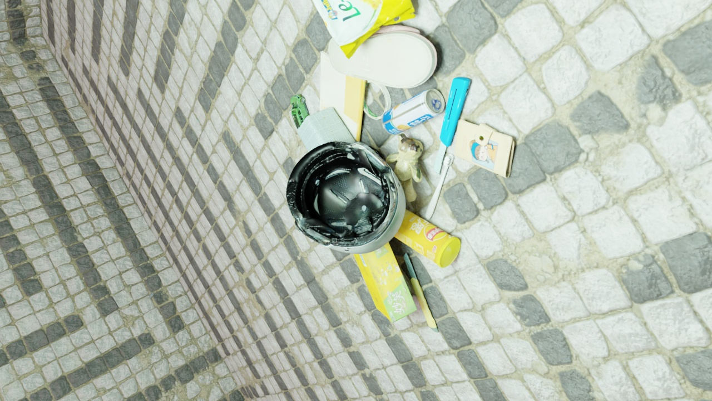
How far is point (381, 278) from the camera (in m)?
1.20
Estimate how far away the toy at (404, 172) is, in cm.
107.6
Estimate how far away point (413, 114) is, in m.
0.98
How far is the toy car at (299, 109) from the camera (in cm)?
131.1
